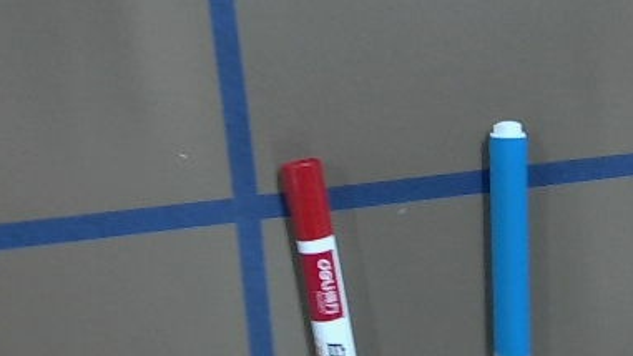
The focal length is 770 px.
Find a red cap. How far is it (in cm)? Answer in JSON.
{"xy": [303, 175], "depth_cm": 30.4}
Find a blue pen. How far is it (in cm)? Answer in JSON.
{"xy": [510, 257], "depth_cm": 32.3}
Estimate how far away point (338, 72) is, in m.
0.317
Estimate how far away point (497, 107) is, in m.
0.331
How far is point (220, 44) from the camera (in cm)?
30.8
